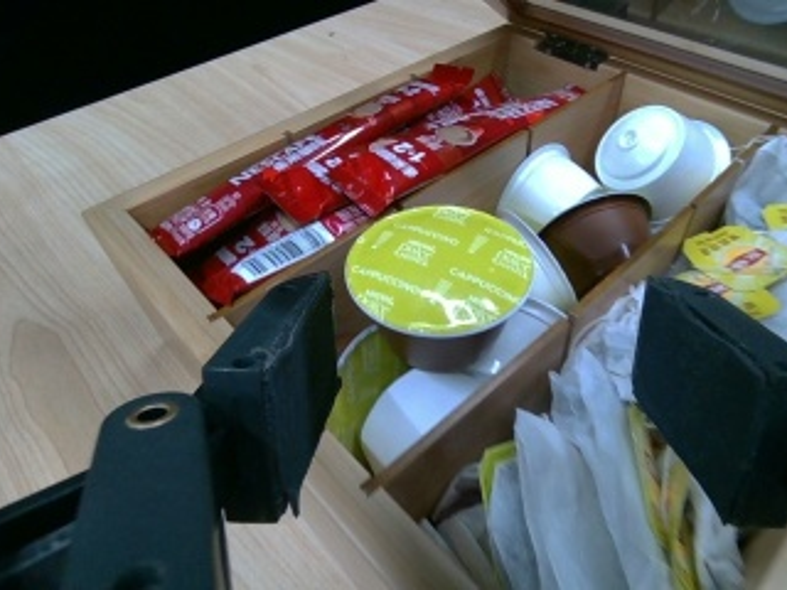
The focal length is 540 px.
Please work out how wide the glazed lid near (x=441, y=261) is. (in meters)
That'd be about 0.05m.
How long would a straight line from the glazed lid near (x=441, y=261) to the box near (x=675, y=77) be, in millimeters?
It comes to 156mm.
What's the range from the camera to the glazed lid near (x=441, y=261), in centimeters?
Somewhere near 15cm.
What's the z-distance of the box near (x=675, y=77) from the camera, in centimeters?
I'd estimate 23cm.
